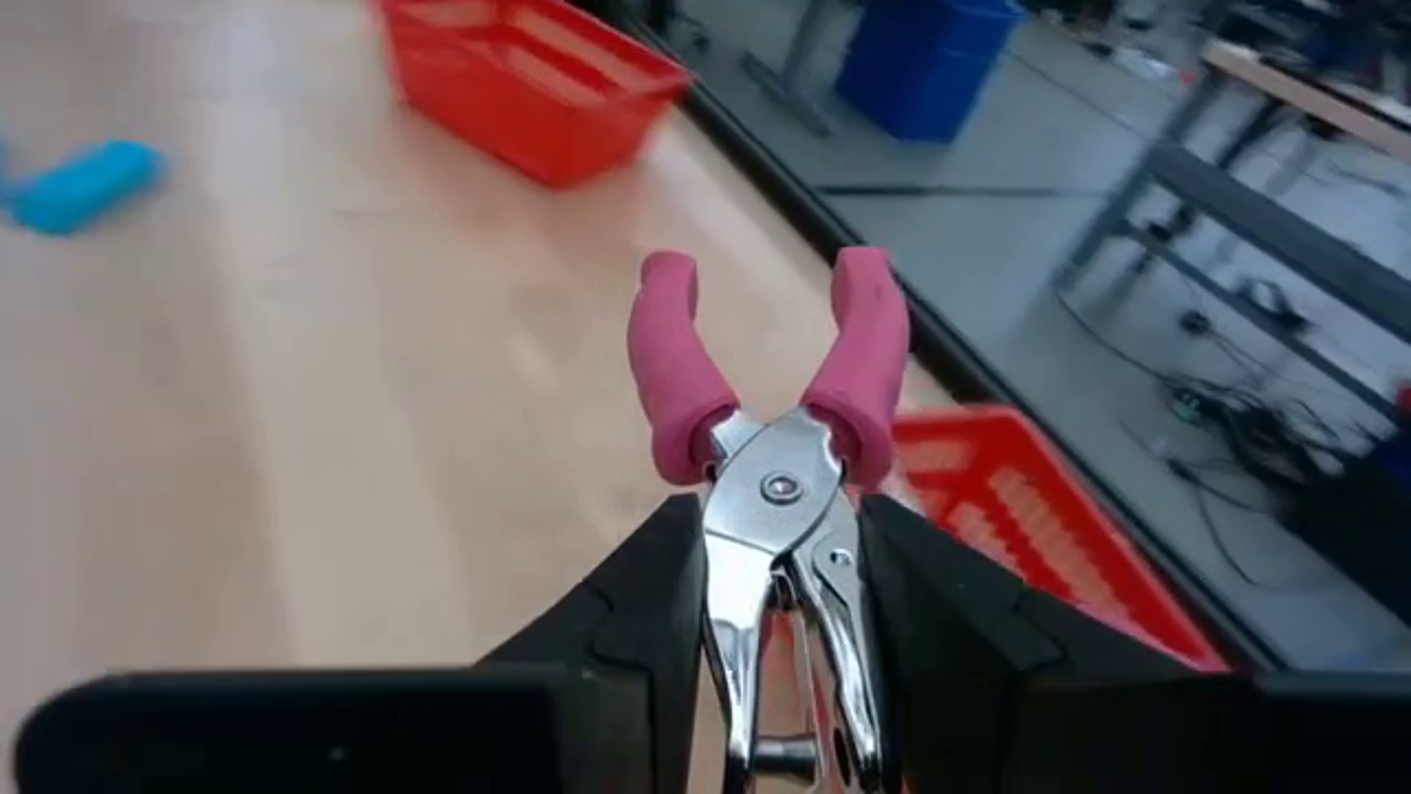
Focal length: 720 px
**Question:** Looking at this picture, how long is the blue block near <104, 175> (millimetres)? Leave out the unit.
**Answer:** 57

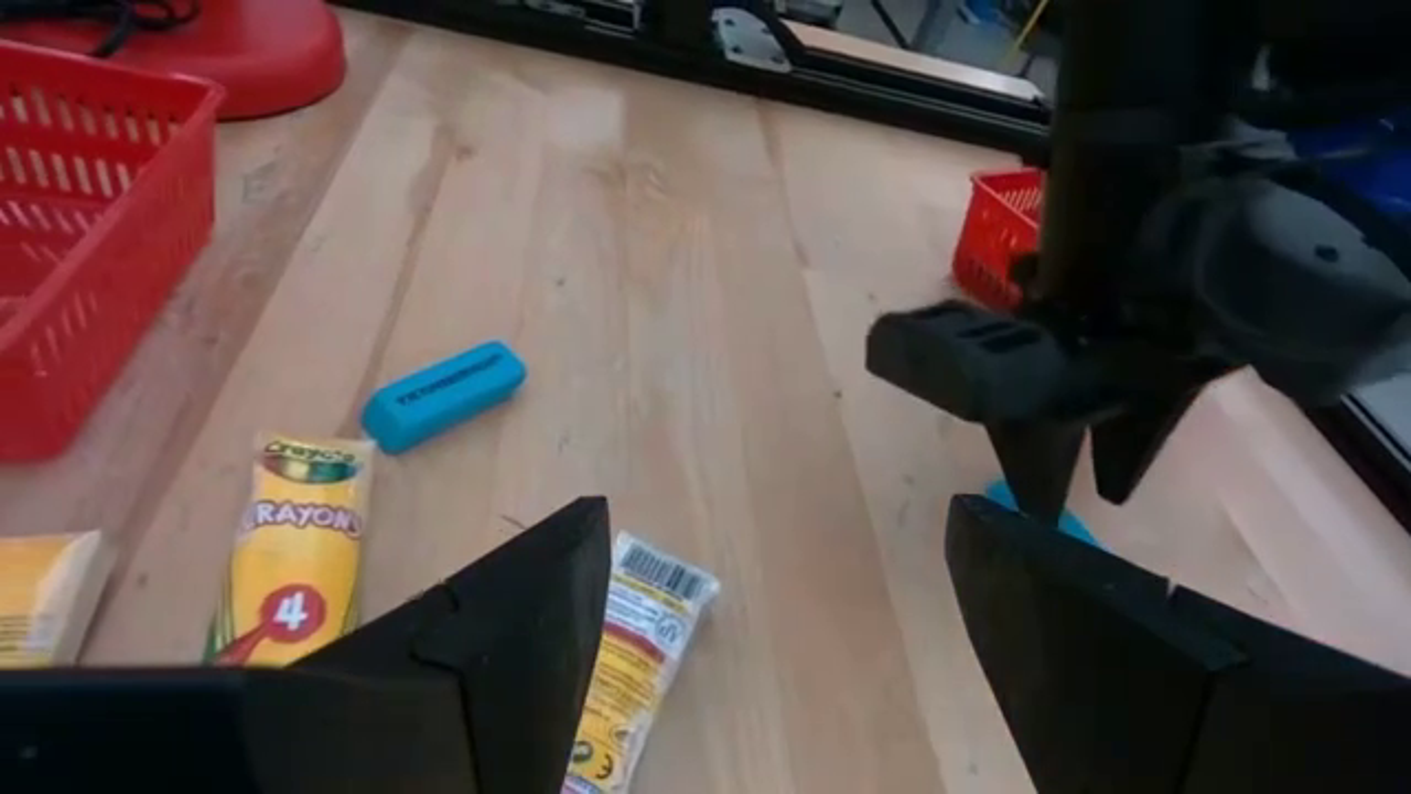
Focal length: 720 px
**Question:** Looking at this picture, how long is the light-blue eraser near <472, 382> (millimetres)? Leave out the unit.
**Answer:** 58

